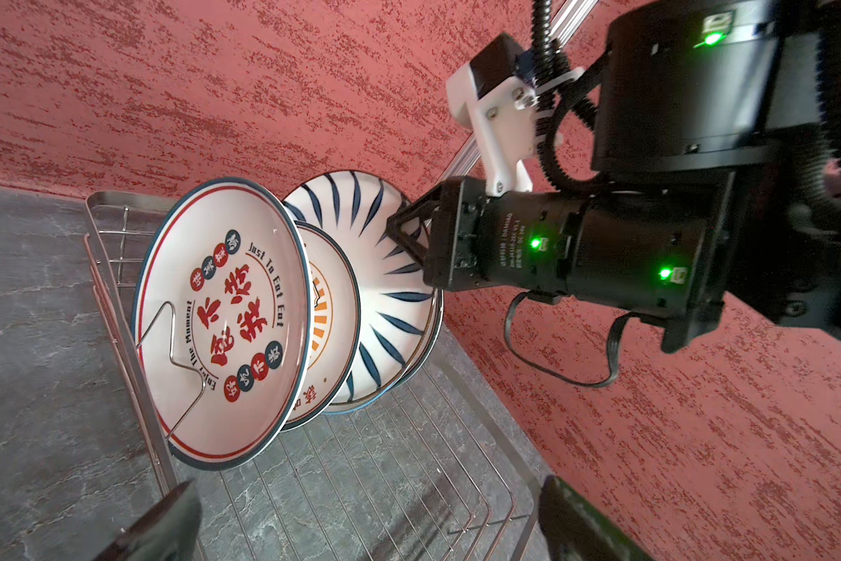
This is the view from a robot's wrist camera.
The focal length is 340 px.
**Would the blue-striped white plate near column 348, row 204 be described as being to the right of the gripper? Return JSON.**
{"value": false}

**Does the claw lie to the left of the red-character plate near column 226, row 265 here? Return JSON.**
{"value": false}

